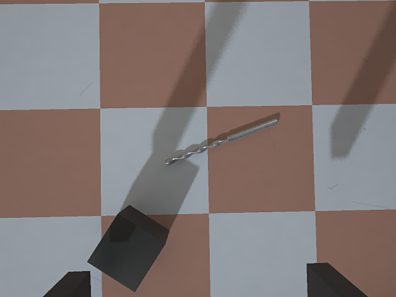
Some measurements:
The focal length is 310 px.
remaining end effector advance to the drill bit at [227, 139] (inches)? 1.5 inches
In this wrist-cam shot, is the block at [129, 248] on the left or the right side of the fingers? left
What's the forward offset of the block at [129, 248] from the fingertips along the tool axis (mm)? 15 millimeters
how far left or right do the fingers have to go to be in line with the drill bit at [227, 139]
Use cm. 1.4 centimeters right
